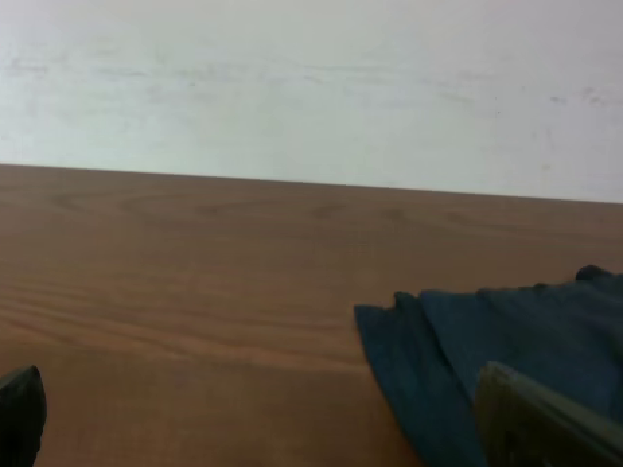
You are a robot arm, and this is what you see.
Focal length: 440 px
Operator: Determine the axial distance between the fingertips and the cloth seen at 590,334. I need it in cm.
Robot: 20.1
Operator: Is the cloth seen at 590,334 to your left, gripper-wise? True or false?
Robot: false
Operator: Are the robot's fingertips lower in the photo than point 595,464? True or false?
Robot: false
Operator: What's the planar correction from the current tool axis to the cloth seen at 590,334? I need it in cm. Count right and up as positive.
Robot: (25.4, -13.1)
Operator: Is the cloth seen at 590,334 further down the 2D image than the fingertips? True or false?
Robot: false
